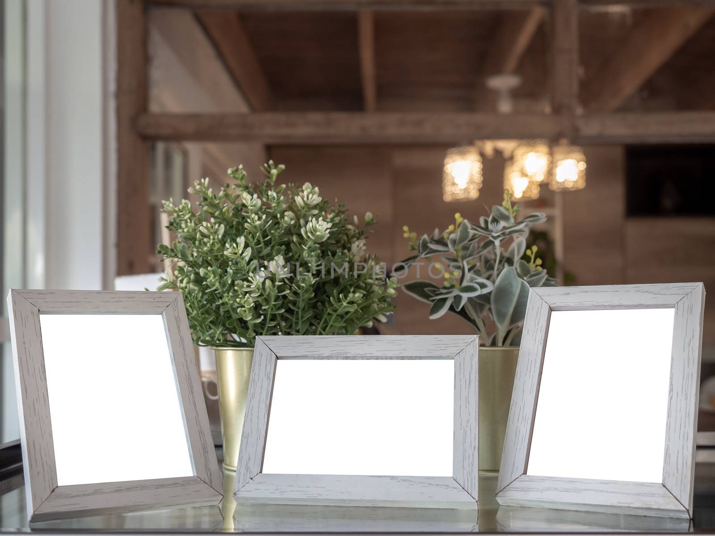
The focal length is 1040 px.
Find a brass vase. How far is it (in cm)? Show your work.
Pixel: (495, 402)
Edges: (488, 470), (499, 347)
Size in pixels = √((499 - 488)² + (470 - 347)²) = 123 px
Physical size ≈ 11.1 cm
Depth = focal length × physical size / size in pixels = 1040 × 11.1 / 123 = 93.9 cm
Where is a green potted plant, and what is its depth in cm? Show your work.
Pixel: (267, 275)
Edges: (225, 466), (321, 198)
Size in pixels = √((321 - 225)² + (466 - 198)²) = 285 px
Physical size ≈ 25.6 cm
Depth = focal length × physical size / size in pixels = 1040 × 25.6 / 285 = 93.4 cm
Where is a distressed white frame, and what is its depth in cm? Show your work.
Pixel: (352, 483)
Edges: (242, 434), (476, 419)
Size in pixels = √((476 - 242)² + (434 - 419)²) = 234 px
Physical size ≈ 19.5 cm
Depth = focal length × physical size / size in pixels = 1040 × 19.5 / 234 = 86.7 cm
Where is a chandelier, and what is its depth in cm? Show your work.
Pixel: (516, 168)
Edges: (443, 172), (585, 164)
Size in pixels = √((585 - 443)² + (172 - 164)²) = 142 px
Physical size ≈ 37.7 cm
Depth = focal length × physical size / size in pixels = 1040 × 37.7 / 142 = 276.1 cm
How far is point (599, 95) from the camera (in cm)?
217.5
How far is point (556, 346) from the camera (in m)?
0.89
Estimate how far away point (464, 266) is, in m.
0.98
